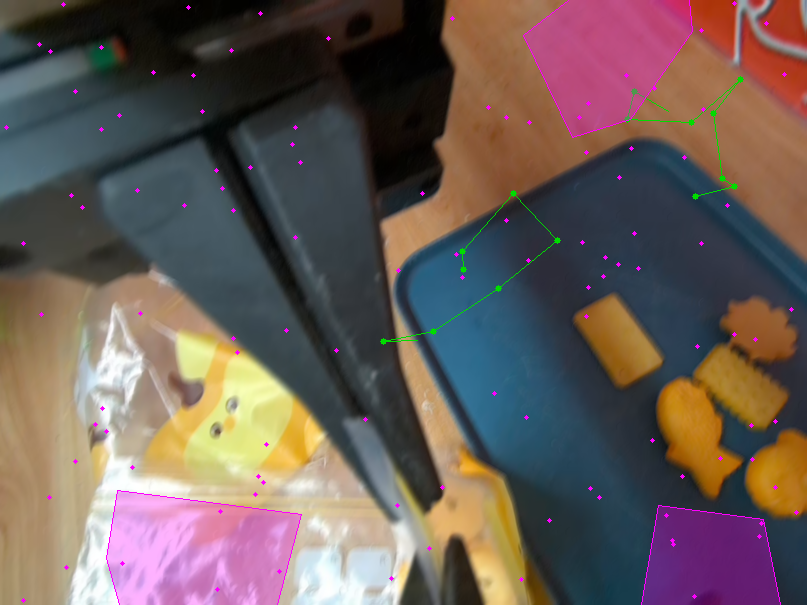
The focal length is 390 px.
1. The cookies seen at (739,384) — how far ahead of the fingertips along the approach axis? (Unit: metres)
about 0.149 m
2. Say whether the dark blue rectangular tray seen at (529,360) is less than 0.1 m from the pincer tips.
no
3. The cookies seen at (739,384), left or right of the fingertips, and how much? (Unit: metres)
0.188 m right
